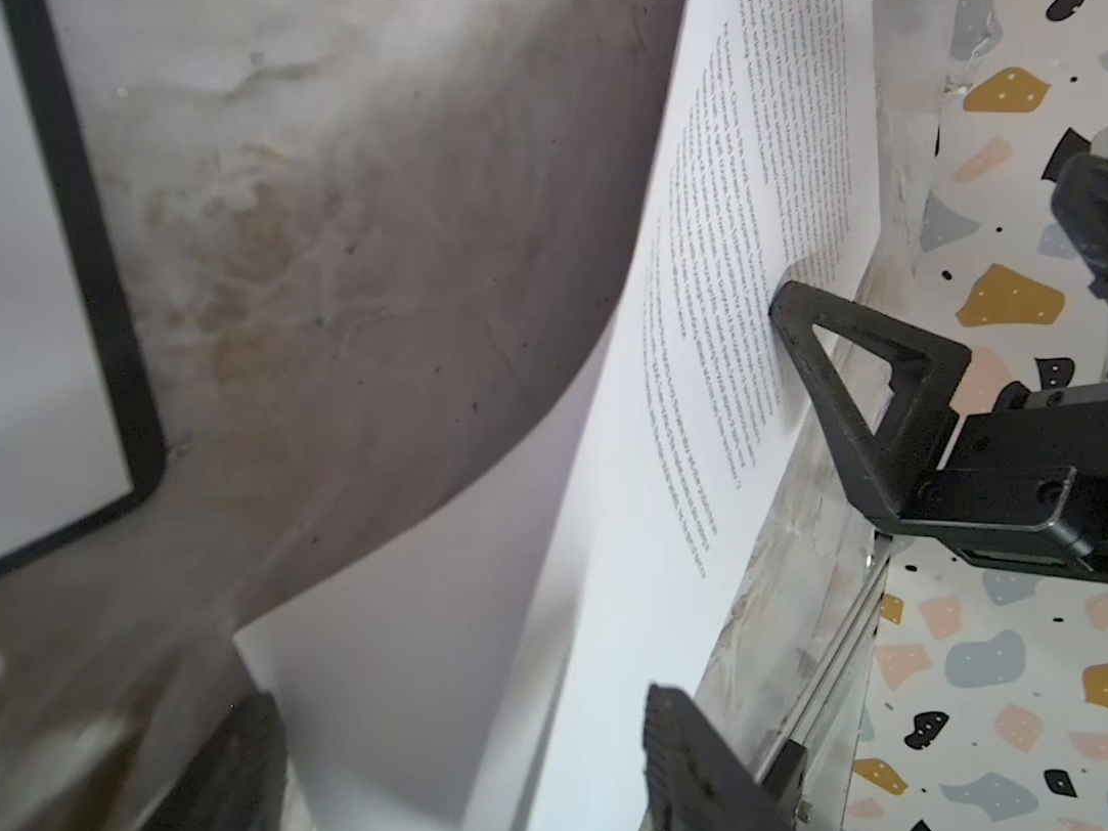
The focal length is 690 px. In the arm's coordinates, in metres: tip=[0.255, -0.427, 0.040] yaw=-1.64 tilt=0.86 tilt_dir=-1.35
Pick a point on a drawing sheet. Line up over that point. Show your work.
Drawing sheet: at (667, 437)
Where the gripper would land: (349, 662)
Error right in the picture ≈ 0.112 m
Error up in the picture ≈ 0.002 m
Picture right, in the arm's axes = (cos(yaw), sin(yaw)) = (cos(-1.64), sin(-1.64)) = (-0.069, -0.998)
Picture up, in the arm's axes = (-sin(yaw), cos(yaw)) = (0.998, -0.069)
Move = error right × picture right + error up × picture up = 0.112 × (-0.069, -0.998) + 0.002 × (0.998, -0.069) = (-0.006, -0.112) m
New position = tip + move = (0.255, -0.427) + (-0.006, -0.112) = (0.249, -0.539) m
Length of the move = √((-0.006)² + (-0.112)²) = 0.112 m
Already lined up (within 0.02 m)? 0.112 ≥ 0.02, so no
